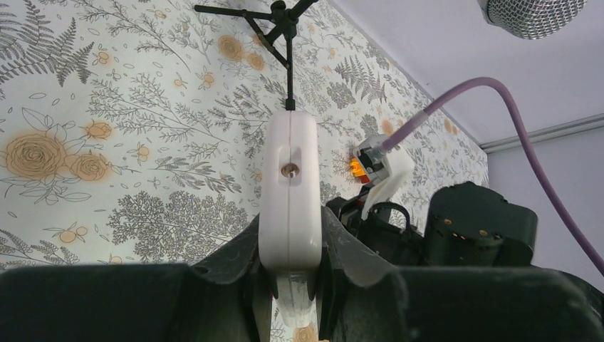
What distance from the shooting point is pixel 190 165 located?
0.36 meters

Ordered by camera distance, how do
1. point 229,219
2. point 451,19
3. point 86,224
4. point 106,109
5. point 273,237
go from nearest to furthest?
point 273,237, point 86,224, point 106,109, point 229,219, point 451,19

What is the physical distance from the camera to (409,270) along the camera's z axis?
0.126 ft

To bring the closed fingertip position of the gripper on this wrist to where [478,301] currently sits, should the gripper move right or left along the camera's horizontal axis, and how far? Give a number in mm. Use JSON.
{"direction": "right", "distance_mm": 21}

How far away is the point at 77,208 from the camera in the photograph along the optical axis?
0.926 feet

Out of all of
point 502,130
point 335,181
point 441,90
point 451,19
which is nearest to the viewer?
point 335,181

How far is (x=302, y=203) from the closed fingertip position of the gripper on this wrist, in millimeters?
62

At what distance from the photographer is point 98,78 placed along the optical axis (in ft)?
1.04

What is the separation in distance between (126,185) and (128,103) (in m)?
0.09

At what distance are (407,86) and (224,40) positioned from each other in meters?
0.47

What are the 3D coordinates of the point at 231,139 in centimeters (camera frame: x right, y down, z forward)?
(-9.4, -4.6, 39.9)

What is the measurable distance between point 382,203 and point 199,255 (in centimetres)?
20.9

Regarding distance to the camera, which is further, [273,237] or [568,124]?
[568,124]

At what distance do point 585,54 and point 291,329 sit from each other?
80.5 cm

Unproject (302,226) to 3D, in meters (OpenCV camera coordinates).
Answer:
(0.000, 0.014, 0.085)

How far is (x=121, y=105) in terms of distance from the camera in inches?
12.78

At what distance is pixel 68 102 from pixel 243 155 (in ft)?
0.63

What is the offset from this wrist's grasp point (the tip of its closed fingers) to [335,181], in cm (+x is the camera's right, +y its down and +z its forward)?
(5.4, -0.7, 35.7)

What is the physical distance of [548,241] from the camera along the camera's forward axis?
0.79 meters

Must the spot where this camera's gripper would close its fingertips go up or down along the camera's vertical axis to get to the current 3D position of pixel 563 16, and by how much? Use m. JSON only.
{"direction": "up", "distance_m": 0.106}

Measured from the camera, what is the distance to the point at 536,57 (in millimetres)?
671

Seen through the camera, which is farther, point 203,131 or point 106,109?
point 203,131

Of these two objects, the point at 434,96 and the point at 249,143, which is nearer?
the point at 249,143

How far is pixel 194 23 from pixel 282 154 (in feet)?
1.27

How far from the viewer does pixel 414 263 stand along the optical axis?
26.4cm

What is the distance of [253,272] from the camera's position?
7.5cm

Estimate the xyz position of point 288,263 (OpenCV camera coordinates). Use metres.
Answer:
(-0.004, 0.024, 0.084)
